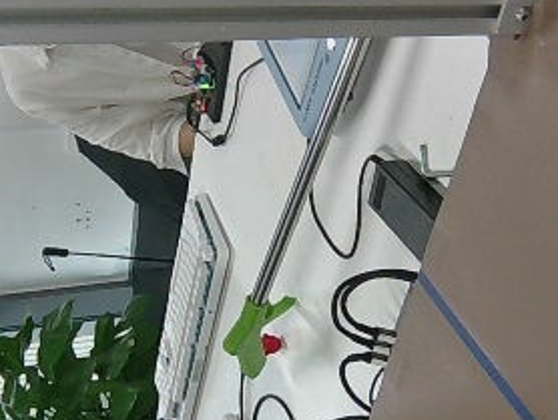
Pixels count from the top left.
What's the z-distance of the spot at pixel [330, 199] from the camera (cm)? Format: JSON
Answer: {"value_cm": 100.1}
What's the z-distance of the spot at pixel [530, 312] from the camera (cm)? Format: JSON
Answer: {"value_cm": 59.6}
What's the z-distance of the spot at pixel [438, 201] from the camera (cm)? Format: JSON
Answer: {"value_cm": 80.1}
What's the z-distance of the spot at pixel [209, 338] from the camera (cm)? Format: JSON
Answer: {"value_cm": 140.8}
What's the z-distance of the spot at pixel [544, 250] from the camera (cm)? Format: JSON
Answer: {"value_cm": 58.0}
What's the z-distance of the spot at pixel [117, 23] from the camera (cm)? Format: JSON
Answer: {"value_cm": 47.1}
